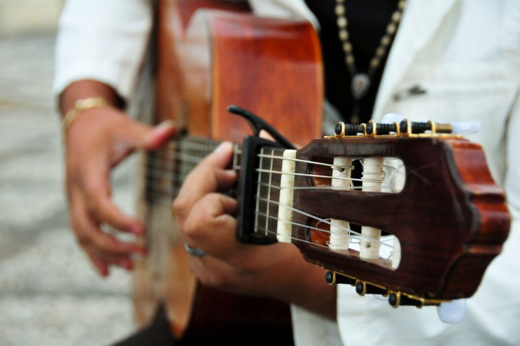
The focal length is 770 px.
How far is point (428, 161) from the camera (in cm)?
40.8
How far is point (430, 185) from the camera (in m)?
0.407
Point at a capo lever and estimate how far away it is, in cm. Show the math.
Location: (260, 125)
Endpoints: (229, 106), (295, 148)
Apparent size = √((295 − 229)² + (148 − 106)²) = 78 px
Real size ≈ 5.6 cm
Distance from the camera = focal length × real size ÷ apparent size = 770 × 5.6 ÷ 78 = 55.3 cm
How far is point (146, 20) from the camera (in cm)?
99.2
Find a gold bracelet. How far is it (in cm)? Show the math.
Location: (78, 110)
Endpoints: (61, 126), (101, 96)
Apparent size = √((101 − 61)² + (126 − 96)²) = 50 px
Real size ≈ 5.9 cm
Distance from the camera = focal length × real size ÷ apparent size = 770 × 5.9 ÷ 50 = 90.9 cm
